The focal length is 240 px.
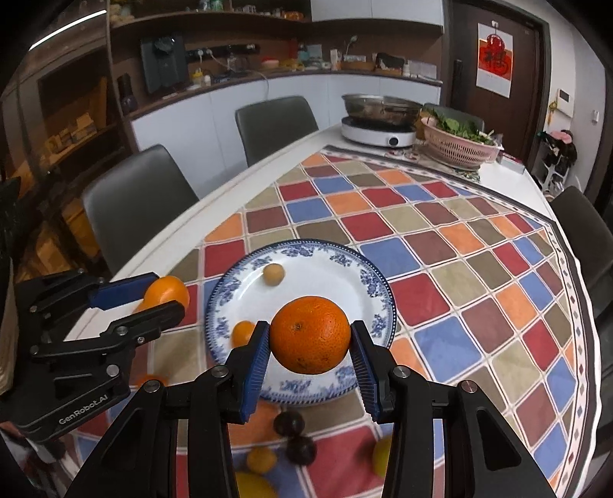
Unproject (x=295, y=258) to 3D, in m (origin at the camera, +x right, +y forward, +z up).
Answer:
(-0.021, 0.322, 0.007)

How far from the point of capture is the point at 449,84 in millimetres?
1296

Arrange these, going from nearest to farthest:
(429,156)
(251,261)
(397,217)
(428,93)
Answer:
(251,261)
(397,217)
(429,156)
(428,93)

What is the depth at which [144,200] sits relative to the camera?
0.629 metres

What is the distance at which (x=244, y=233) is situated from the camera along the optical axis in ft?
1.247

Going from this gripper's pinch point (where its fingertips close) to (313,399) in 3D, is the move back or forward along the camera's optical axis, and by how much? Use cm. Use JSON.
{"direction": "forward", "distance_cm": 6.1}

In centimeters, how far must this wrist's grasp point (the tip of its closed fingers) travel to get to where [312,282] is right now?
16.9

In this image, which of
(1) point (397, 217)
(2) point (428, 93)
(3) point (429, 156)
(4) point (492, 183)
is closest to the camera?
(1) point (397, 217)

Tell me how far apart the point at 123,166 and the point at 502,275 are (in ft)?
3.400

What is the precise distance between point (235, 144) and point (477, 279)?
1.179 m

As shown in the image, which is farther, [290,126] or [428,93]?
[428,93]

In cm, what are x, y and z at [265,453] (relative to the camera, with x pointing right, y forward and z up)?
(-3.8, 14.9, -16.0)

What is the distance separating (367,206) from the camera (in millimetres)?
416

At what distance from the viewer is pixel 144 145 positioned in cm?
65.2

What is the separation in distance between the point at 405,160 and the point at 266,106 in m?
0.559

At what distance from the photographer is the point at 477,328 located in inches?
9.14

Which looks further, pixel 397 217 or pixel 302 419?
pixel 397 217

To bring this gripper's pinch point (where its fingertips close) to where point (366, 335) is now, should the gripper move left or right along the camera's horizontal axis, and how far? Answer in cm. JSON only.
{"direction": "right", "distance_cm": 2.5}

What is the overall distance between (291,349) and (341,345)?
2.4 centimetres

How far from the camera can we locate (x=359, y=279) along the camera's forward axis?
11.42 inches

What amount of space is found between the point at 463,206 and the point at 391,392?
1.583ft

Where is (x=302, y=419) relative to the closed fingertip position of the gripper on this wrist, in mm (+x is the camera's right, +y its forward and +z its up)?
(-8, 44, -99)

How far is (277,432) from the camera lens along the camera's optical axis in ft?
0.547

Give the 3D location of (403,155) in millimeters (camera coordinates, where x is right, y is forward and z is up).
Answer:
(272, 601, 317)

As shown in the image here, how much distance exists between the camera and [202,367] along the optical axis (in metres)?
0.225

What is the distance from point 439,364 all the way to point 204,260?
35.1cm
